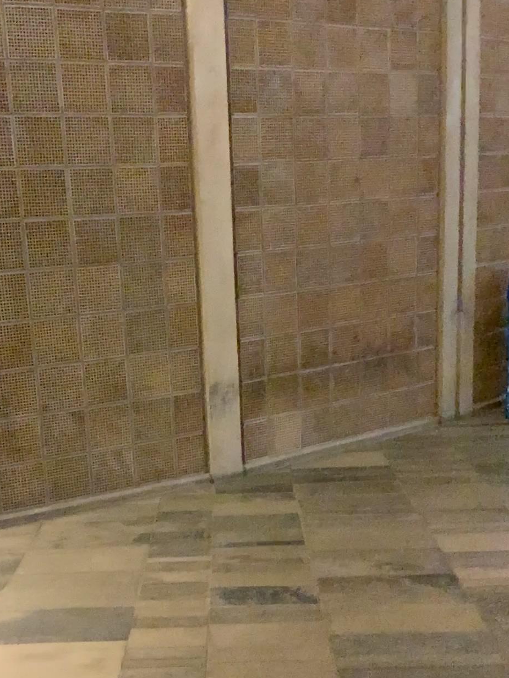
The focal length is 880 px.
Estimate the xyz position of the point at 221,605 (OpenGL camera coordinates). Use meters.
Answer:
(-0.13, -1.09, -3.55)

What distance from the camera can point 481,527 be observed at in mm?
4253

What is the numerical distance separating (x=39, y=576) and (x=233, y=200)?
233 cm

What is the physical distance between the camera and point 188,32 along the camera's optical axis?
471cm

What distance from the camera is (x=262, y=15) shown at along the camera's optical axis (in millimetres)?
4930

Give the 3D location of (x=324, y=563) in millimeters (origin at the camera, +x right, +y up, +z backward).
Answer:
(315, -1013, -3921)

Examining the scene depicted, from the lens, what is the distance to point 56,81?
14.4 feet

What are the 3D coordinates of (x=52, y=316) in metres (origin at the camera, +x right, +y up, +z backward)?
(-1.05, 0.12, -4.52)

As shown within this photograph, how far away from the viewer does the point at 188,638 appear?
328cm

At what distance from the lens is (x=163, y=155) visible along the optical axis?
4733 millimetres

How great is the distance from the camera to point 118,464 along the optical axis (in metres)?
4.84

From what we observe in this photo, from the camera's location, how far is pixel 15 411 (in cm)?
449

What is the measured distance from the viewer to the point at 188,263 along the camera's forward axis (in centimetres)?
489
